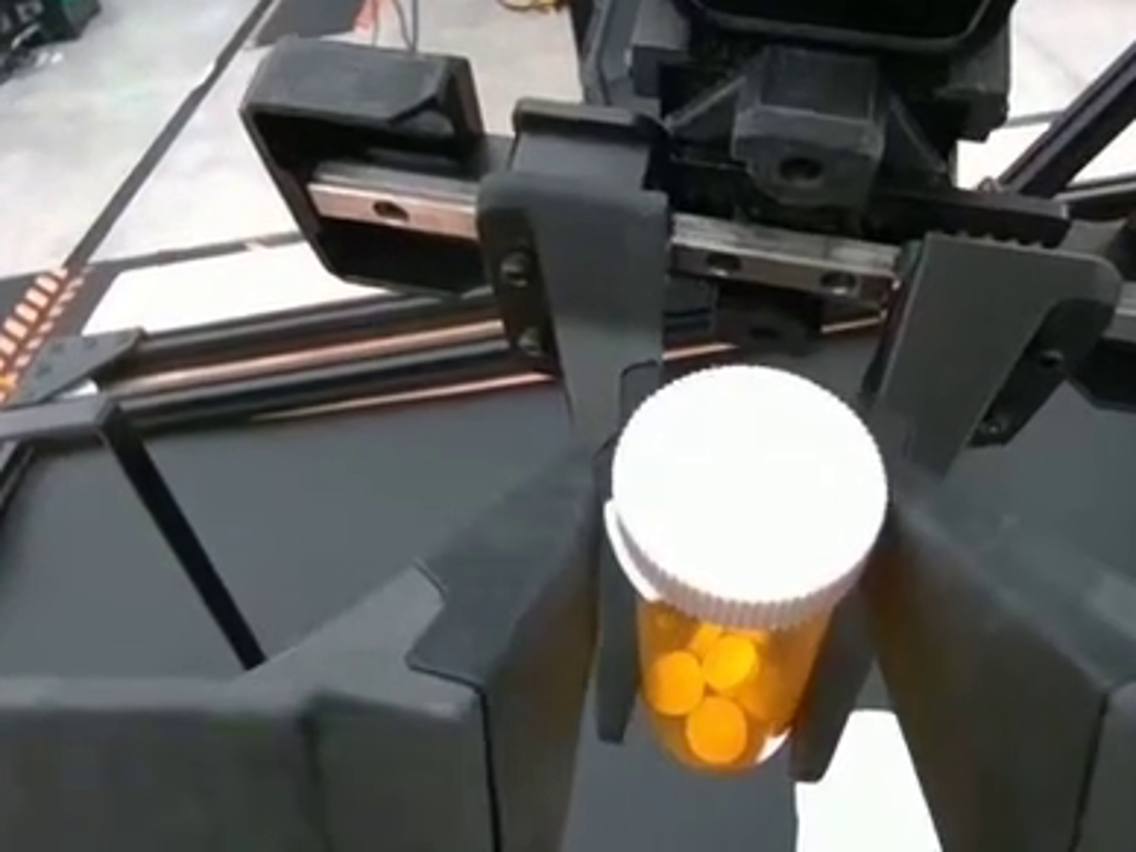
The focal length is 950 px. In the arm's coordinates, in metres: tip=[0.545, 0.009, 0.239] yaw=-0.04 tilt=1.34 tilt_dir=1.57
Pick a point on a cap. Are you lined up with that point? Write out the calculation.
Cap: at (750, 490)
Where the gripper would land, going straight down: (722, 506)
Gap right in the image ~ 0.004 m
Gap up in the image ~ -0.014 m
Image right, in the arm's axes = (cos(yaw), sin(yaw)) = (cos(-0.04), sin(-0.04)) = (0.999, -0.040)
Image up, in the arm's axes = (-sin(yaw), cos(yaw)) = (0.040, 0.999)
Move = gap right * image right + gap up * image up = 0.004 * (0.999, -0.040) + (-0.014) * (0.040, 0.999) = (0.003, -0.014) m
New position = tip + move = (0.545, 0.009) + (0.003, -0.014) = (0.548, -0.005) m
Distance to move = sqrt(0.003**2 + (-0.014)**2) = 0.014 m
Lined up (within 0.02 m)? 0.014 < 0.02, so yes
